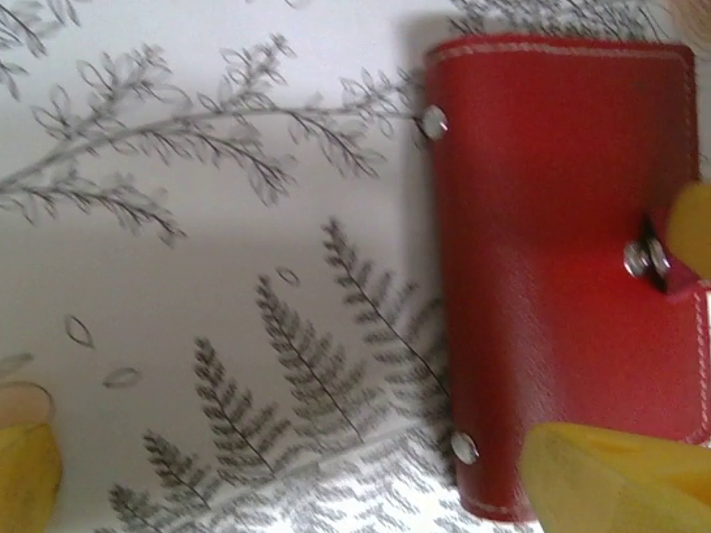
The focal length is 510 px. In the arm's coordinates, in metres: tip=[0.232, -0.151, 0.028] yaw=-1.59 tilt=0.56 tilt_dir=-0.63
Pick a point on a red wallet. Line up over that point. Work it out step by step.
Red wallet: pixel (565, 138)
Where the gripper would land: (281, 416)
Offset right in the picture ≈ 0.061 m
Offset up in the picture ≈ 0.060 m
Picture right, in the arm's axes = (cos(yaw), sin(yaw)) = (cos(-1.59), sin(-1.59)) = (-0.019, -1.000)
Picture up, in the arm's axes = (-sin(yaw), cos(yaw)) = (1.000, -0.019)
Move = offset right × picture right + offset up × picture up = 0.061 × (-0.019, -1.000) + 0.060 × (1.000, -0.019) = (0.059, -0.062) m
Goal = tip + move = (0.232, -0.151) + (0.059, -0.062) = (0.291, -0.213) m
Length of the move = √(0.059² + (-0.062)²) = 0.086 m
Lined up to begin with (within 0.02 m)? 0.086 ≥ 0.02, so no
